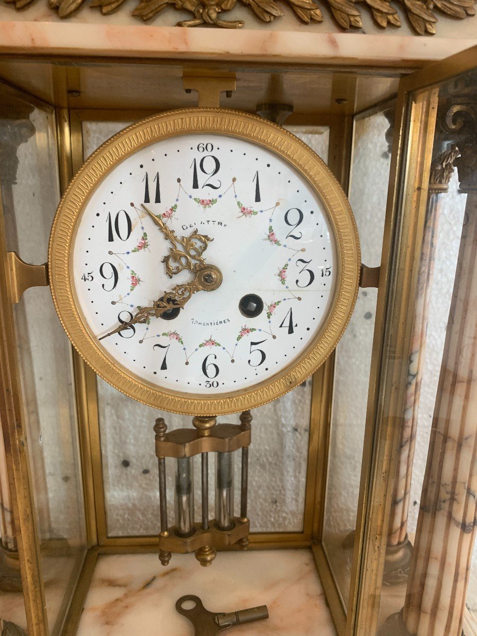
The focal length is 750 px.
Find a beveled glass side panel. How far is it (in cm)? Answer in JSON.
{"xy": [357, 347], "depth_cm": 33.0}
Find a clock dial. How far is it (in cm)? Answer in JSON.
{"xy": [204, 261], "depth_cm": 27.9}
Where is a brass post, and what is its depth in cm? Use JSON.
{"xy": [162, 491], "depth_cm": 32.4}
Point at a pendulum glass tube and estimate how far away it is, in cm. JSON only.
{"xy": [224, 491], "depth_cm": 32.5}
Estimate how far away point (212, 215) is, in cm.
27.7
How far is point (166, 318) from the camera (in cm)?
28.4
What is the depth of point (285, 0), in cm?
24.9
